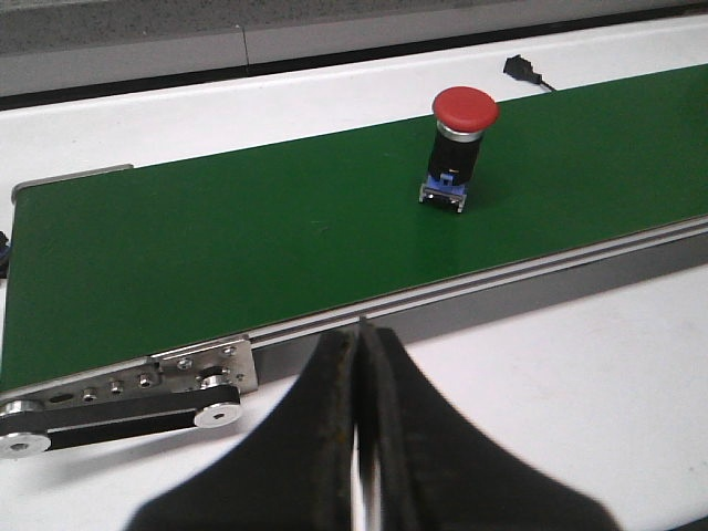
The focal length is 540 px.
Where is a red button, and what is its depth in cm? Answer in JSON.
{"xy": [466, 110], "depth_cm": 30.0}
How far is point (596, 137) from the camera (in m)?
0.411
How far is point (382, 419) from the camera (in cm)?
8.6
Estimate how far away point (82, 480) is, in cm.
31.7
